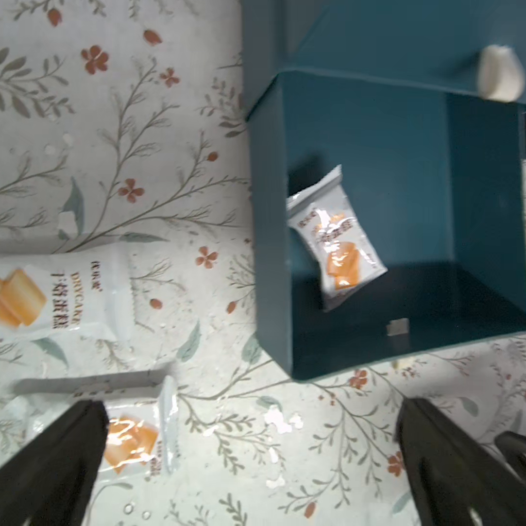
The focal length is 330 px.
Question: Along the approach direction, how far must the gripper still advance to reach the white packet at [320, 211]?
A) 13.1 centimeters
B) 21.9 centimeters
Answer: A

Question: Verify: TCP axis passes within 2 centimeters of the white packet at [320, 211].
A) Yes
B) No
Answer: B

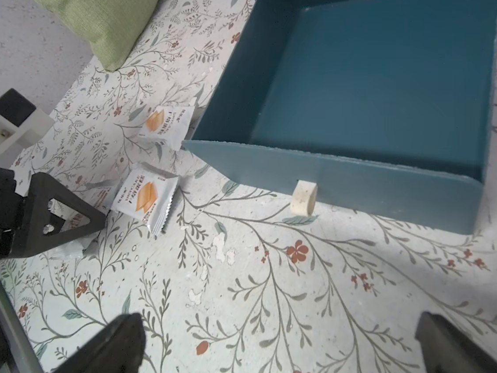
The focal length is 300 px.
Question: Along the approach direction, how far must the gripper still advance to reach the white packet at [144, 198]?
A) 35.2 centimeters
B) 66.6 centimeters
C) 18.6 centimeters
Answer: C

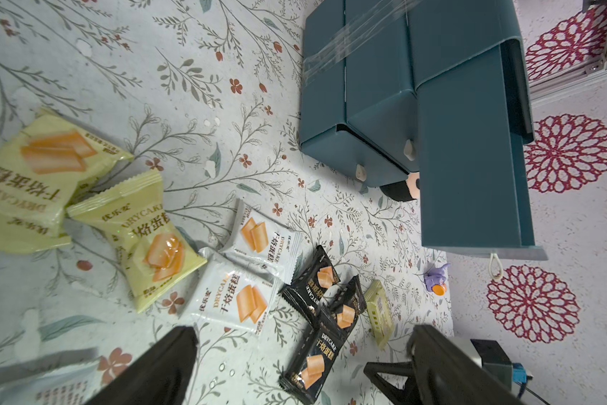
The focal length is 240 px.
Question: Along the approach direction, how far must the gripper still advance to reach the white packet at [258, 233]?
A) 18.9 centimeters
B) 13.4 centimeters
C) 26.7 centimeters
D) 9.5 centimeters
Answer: B

